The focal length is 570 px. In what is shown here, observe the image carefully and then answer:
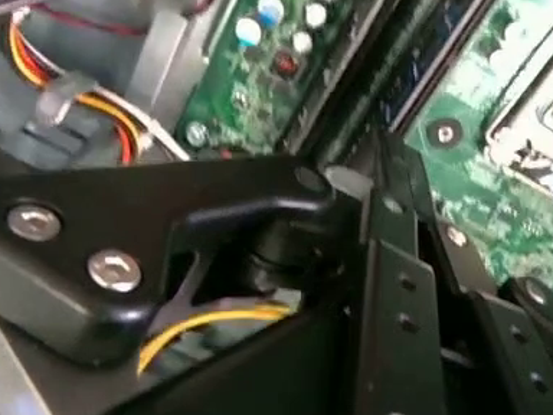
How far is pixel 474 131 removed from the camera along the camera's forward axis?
0.614 ft

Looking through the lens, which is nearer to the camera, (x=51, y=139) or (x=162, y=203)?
(x=162, y=203)

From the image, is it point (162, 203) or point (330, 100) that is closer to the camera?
point (162, 203)

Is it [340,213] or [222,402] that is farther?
[340,213]

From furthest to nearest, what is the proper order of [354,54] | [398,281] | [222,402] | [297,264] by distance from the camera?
[354,54] > [297,264] > [398,281] > [222,402]

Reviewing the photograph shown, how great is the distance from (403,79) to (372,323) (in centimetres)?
11.5

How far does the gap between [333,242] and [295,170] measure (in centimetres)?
1.7

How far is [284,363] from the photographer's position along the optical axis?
7.8cm

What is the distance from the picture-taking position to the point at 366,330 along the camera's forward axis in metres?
0.079

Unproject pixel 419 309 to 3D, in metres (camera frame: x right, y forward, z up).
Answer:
(0.023, 0.089, -0.016)

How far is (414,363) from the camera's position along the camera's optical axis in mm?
77

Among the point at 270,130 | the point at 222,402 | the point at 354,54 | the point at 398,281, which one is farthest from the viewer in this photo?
the point at 270,130

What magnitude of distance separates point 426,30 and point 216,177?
0.319ft

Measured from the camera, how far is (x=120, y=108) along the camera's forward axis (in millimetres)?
187

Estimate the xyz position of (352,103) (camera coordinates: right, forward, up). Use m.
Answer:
(0.025, 0.183, 0.034)

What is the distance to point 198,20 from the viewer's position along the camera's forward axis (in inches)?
7.54

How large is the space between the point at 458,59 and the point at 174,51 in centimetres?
9.3

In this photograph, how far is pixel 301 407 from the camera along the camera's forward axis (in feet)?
0.237

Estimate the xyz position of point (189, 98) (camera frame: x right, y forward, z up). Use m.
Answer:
(-0.030, 0.202, 0.038)

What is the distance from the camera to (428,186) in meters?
0.145

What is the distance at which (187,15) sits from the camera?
0.625 feet

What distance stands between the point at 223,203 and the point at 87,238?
27mm
